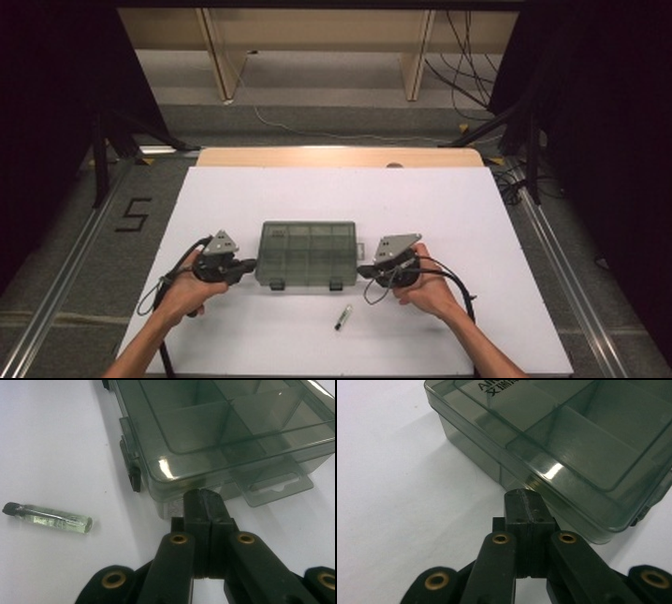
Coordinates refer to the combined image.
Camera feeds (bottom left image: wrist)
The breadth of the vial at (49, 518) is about 11 millimetres.
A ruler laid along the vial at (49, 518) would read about 52 millimetres.
